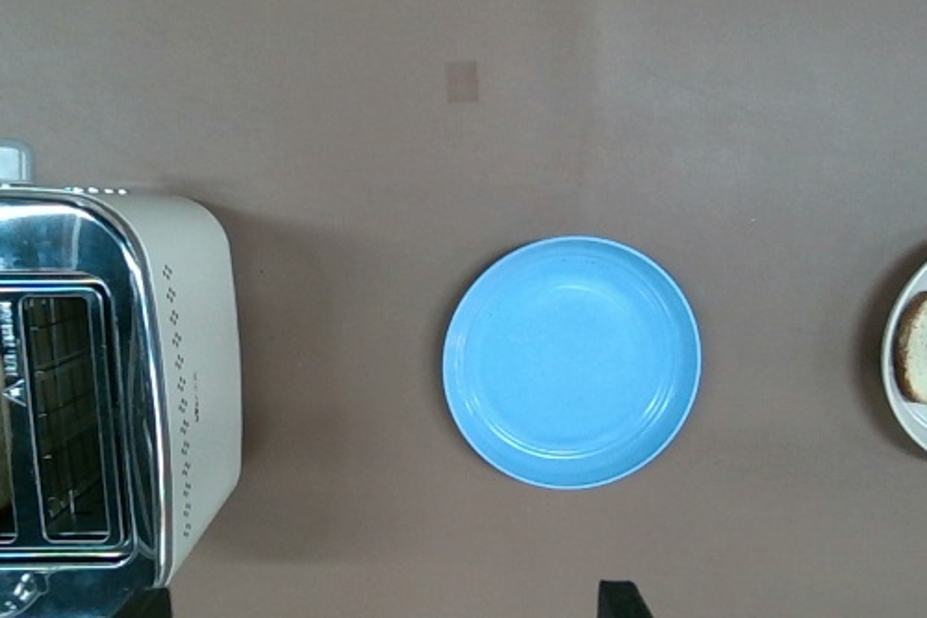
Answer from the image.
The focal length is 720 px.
> Imagine wiping the image blank with a sideways stroke beginning at the left border. Does the toaster vanish ahead of the centre point?
yes
> A person stands in front of the camera, facing it. Which of their hands, right or left, is nearer to the toaster?
right
